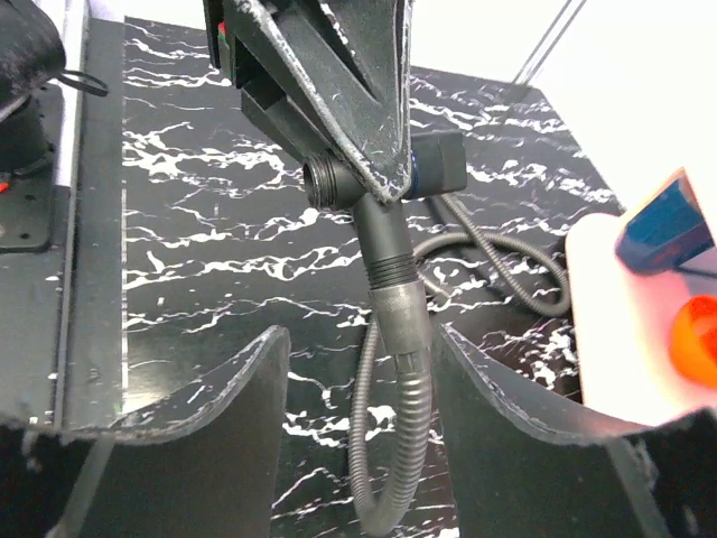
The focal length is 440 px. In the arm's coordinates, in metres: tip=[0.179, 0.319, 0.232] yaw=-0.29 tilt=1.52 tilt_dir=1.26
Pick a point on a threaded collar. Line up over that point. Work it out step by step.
Threaded collar: at (392, 294)
Spot straight below the gripper: (262, 474)
Error right in the image ~ 0.013 m
Error up in the image ~ 0.019 m
Image right, in the arm's axes = (cos(yaw), sin(yaw)) = (cos(-0.29), sin(-0.29)) = (0.958, -0.286)
Image up, in the arm's axes = (-sin(yaw), cos(yaw)) = (0.286, 0.958)
Move = error right * image right + error up * image up = 0.013 * (0.958, -0.286) + 0.019 * (0.286, 0.958) = (0.018, 0.014) m
Target = tip + move = (0.179, 0.319) + (0.018, 0.014) = (0.197, 0.333) m
Distance to move = sqrt(0.018**2 + 0.014**2) = 0.023 m
Lined up to begin with (within 0.02 m)? 0.023 >= 0.02, so no
